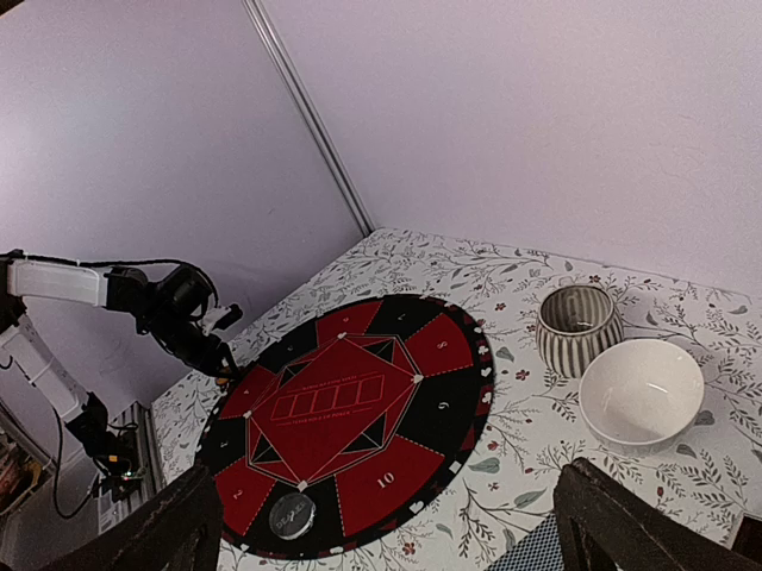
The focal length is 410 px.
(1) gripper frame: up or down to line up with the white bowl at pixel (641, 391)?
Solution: down
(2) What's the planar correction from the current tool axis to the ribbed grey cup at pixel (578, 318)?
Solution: right by 0.227 meters, down by 0.135 meters
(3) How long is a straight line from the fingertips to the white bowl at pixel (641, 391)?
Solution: 0.341 meters
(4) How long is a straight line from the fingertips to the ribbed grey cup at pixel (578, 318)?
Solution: 0.410 meters
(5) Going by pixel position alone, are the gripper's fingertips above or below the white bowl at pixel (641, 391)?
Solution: below
